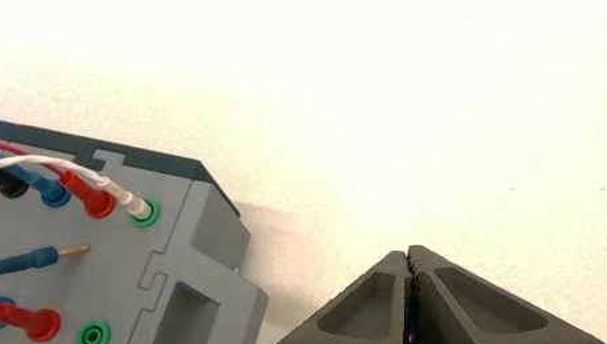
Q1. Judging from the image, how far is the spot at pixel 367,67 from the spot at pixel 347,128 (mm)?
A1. 49 mm

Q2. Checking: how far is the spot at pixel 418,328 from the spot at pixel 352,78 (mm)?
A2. 278 mm

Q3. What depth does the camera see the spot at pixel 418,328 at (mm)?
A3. 124 mm

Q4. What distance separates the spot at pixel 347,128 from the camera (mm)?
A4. 369 mm

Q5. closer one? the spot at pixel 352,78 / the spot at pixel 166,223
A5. the spot at pixel 166,223

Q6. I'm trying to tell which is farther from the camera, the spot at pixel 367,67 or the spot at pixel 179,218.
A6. the spot at pixel 367,67

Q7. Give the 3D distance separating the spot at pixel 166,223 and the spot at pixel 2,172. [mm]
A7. 83 mm

